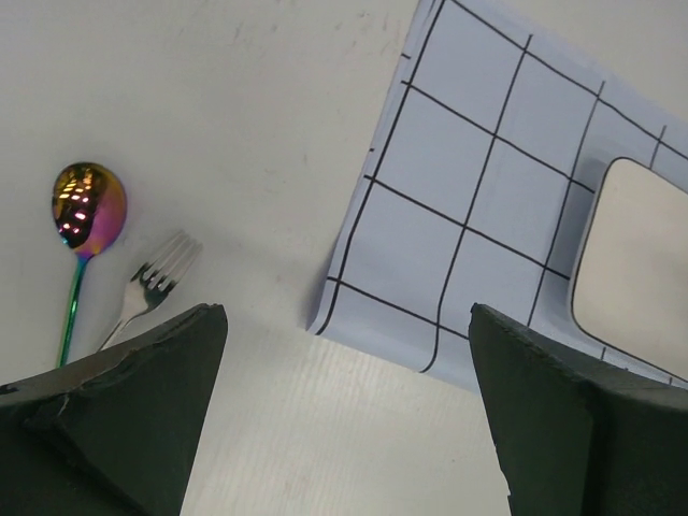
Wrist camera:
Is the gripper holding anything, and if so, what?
No, it doesn't appear to be holding anything.

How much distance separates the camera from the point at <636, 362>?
roughly 0.340 m

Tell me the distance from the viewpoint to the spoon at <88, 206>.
roughly 0.232 m

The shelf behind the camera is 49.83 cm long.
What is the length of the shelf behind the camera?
49.83 cm

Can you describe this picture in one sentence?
A gripper's two dark jaws are above a pale surface with a shiny rainbow-coloured spoon, a silver fork, and a white cloth with dark grid lines that has a pale, rounded-corner object with a dark edge on it.

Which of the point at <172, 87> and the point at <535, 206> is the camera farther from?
the point at <535, 206>

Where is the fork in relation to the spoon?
The fork is next to the spoon, on its right.

